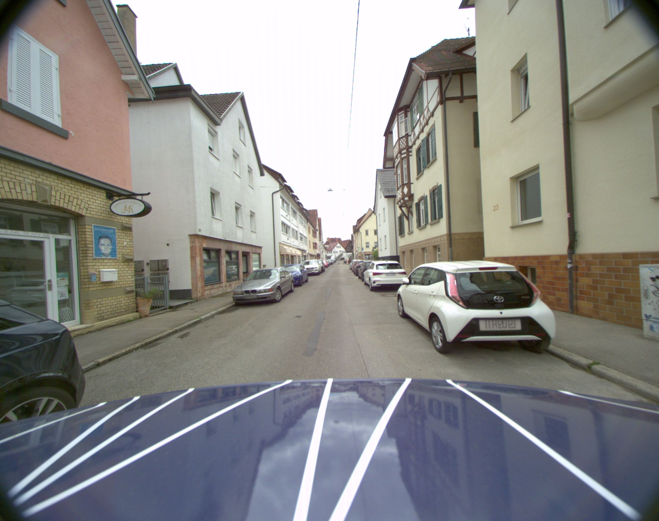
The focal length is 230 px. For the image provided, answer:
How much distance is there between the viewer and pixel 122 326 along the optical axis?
657cm

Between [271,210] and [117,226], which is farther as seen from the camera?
[271,210]

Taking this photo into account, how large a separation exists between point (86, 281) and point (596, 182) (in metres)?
11.5

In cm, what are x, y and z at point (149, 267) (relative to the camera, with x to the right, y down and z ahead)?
(-766, 20, 976)

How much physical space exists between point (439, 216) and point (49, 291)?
575 inches

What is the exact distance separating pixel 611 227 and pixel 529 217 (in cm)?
353

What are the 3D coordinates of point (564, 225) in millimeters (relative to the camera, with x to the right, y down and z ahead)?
(5244, -846, 5193)

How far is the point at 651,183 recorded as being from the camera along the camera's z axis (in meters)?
3.72

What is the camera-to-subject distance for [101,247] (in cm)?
616

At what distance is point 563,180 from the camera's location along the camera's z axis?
5.17 metres

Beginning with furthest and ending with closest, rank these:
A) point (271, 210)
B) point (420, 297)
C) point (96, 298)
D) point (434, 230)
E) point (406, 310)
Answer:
point (271, 210)
point (434, 230)
point (96, 298)
point (406, 310)
point (420, 297)

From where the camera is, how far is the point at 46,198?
5023 millimetres

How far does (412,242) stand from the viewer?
54.5ft

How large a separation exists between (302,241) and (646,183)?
112 feet

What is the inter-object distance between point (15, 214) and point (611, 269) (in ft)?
38.3

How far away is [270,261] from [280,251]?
140 centimetres

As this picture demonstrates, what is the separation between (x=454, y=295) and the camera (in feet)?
11.6

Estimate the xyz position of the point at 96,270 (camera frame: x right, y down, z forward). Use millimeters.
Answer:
(-6090, 189, 6008)

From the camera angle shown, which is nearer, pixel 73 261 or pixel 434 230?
pixel 73 261

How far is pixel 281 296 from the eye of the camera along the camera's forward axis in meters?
9.56

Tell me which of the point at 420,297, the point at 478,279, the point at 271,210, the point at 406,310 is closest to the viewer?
the point at 478,279

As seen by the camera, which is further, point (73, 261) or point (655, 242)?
point (73, 261)

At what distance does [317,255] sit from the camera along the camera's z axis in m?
60.9
